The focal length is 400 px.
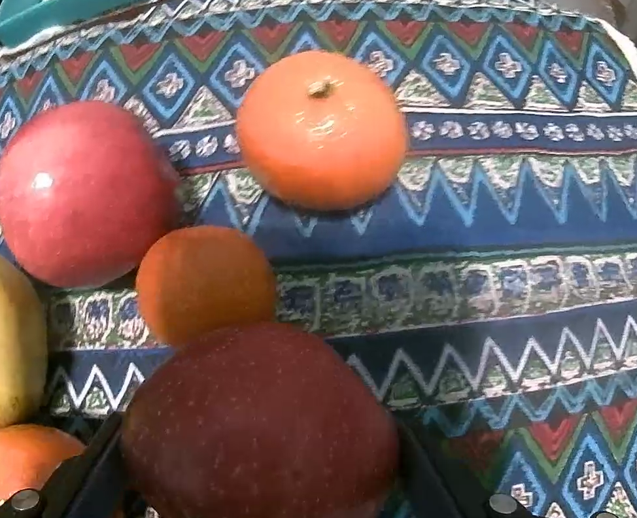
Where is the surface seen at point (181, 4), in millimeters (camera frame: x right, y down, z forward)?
(-72, -152, 192)

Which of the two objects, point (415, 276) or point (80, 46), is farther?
point (80, 46)

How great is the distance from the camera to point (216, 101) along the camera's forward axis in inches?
7.42

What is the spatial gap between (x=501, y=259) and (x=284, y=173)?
0.10 metres

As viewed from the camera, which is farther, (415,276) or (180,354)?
(415,276)

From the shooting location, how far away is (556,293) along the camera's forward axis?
0.15 m

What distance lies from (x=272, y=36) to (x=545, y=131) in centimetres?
15.0

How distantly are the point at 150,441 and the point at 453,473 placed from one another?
72 mm

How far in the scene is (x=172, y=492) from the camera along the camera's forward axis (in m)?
0.07

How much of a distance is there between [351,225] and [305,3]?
0.13 m

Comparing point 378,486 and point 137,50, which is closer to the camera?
point 378,486

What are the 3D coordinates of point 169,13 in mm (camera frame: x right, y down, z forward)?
(-79, -146, 190)

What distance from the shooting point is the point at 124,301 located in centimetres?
15.8

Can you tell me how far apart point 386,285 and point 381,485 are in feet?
0.27

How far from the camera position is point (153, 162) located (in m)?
0.13

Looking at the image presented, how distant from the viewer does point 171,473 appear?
0.248 ft

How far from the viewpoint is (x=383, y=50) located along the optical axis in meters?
0.19

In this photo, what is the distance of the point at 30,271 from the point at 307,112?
110mm

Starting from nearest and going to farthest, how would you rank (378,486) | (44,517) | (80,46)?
1. (44,517)
2. (378,486)
3. (80,46)

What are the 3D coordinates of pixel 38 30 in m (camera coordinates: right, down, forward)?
(-0.271, -0.252, 0.292)

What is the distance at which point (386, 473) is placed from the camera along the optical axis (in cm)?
9.1

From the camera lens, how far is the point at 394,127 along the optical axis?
0.442 ft

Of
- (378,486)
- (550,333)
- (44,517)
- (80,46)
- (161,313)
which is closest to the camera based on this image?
(44,517)
